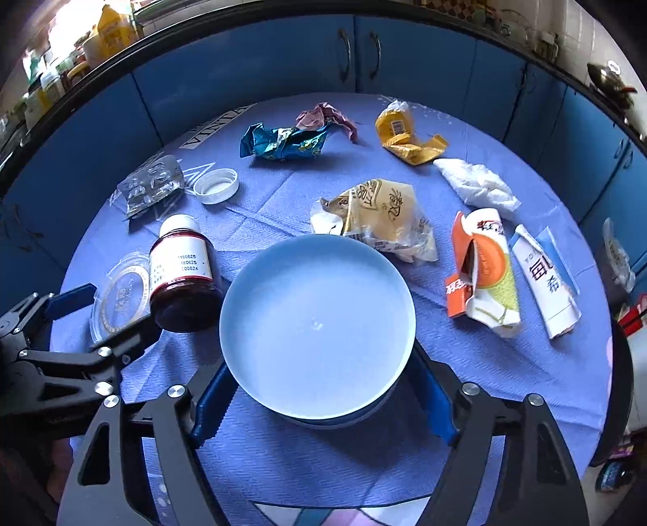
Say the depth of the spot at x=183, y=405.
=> 6.6 cm
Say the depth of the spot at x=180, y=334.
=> 13.6 cm
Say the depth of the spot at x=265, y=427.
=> 10.8 cm
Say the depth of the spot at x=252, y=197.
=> 19.0 cm
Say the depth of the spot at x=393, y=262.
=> 15.1 cm
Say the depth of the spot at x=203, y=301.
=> 11.5 cm
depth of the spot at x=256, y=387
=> 7.6 cm
